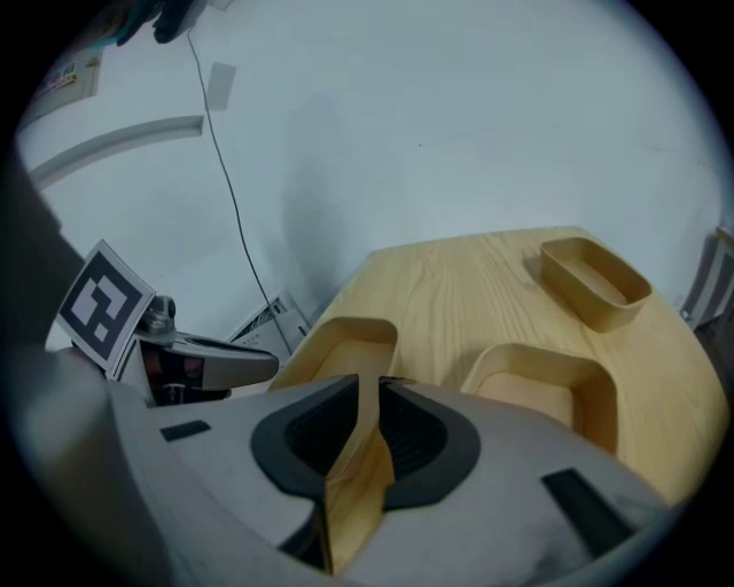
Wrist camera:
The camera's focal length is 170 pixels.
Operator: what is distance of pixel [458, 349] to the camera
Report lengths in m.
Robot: 0.175 m
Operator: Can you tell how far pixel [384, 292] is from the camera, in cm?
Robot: 31.8 cm
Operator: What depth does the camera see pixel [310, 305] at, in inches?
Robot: 31.8 in
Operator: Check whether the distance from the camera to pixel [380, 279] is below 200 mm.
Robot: No
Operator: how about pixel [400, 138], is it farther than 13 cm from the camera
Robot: Yes
